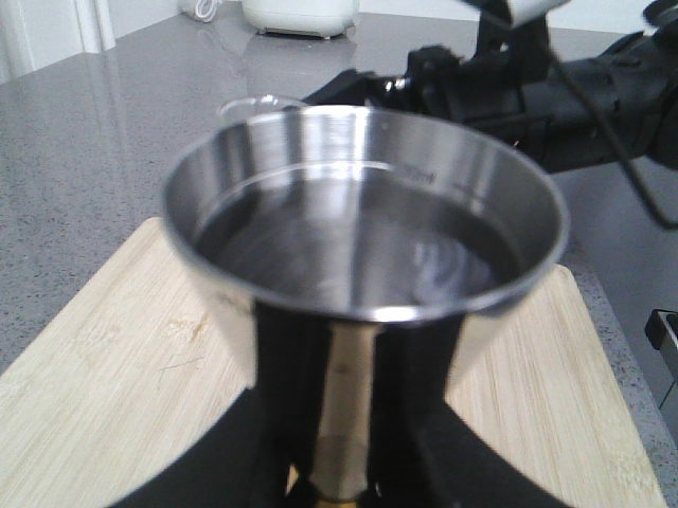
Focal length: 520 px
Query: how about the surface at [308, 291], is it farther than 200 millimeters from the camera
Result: No.
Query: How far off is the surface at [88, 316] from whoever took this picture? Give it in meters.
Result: Approx. 0.271 meters.
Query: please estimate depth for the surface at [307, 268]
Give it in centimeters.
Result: Approx. 8.7 centimeters.
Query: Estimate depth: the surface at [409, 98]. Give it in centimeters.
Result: Approx. 25.6 centimeters.
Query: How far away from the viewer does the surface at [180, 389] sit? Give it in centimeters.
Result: Approx. 23.4 centimeters.
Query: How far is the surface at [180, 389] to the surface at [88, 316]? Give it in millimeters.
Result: Approx. 74 millimeters.
